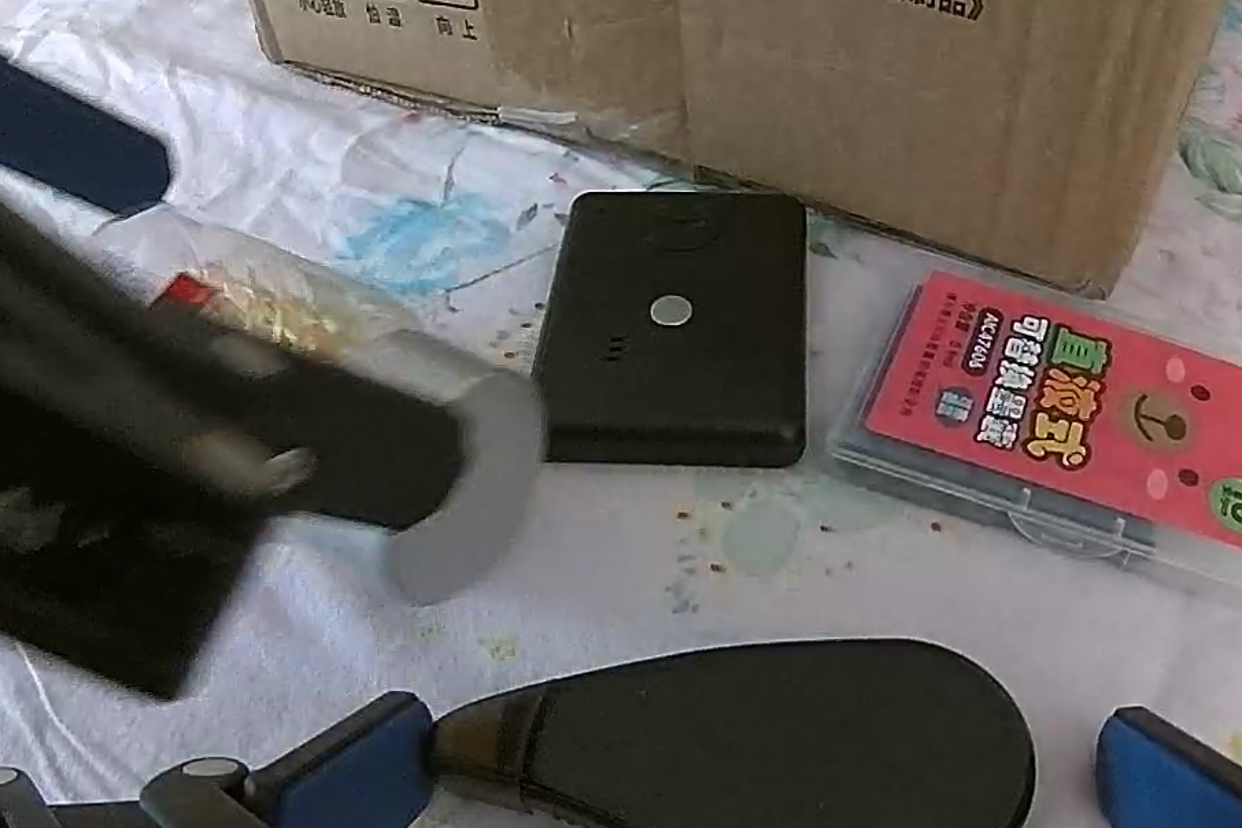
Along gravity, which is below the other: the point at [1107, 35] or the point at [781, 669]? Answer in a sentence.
The one that's lower is the point at [781, 669].

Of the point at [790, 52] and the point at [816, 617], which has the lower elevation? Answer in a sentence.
Of the point at [790, 52] and the point at [816, 617], the point at [816, 617] is lower.

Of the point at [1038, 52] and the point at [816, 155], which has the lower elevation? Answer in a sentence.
Of the point at [1038, 52] and the point at [816, 155], the point at [816, 155] is lower.

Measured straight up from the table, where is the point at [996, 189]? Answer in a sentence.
The point at [996, 189] is 0.026 m above the table.

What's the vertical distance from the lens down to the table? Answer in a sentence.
The camera is 0.145 m above the table.

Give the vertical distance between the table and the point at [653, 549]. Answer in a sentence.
Measured up from the table, the point at [653, 549] is at 0.000 m.

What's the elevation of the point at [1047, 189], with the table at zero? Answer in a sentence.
Relative to the table, the height of the point at [1047, 189] is 0.030 m.

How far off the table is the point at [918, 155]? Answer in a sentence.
Measured up from the table, the point at [918, 155] is at 0.028 m.

